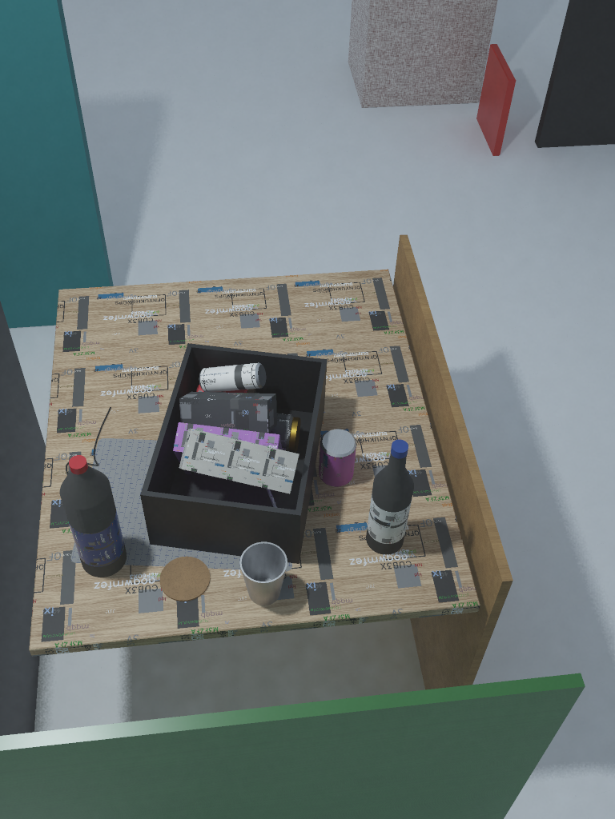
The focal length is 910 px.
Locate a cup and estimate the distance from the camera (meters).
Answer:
(263,569), 1.738 meters

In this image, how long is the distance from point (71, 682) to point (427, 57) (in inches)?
122.73

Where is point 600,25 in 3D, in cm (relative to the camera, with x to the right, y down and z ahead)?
(119.0, -156.1, 367.6)

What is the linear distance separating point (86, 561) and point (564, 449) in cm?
177.5

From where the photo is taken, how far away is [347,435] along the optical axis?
1.858 metres

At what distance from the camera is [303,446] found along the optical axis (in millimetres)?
1972

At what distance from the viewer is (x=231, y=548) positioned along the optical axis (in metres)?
1.774

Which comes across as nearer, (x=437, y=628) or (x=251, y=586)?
(x=251, y=586)

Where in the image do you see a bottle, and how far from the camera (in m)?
(93, 519), 1.606 m

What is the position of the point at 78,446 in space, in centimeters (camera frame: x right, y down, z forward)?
(-49.5, 8.1, 196.0)

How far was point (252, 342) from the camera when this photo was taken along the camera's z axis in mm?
2180

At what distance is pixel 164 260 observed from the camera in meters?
3.526

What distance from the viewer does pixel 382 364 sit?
2.144m

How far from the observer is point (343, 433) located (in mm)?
1862

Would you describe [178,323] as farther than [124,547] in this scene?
Yes

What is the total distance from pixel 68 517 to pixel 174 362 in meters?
0.605

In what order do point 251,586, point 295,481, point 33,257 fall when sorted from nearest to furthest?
point 251,586 < point 295,481 < point 33,257

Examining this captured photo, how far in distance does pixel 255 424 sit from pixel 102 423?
1.269 ft

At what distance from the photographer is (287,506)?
1.868 m
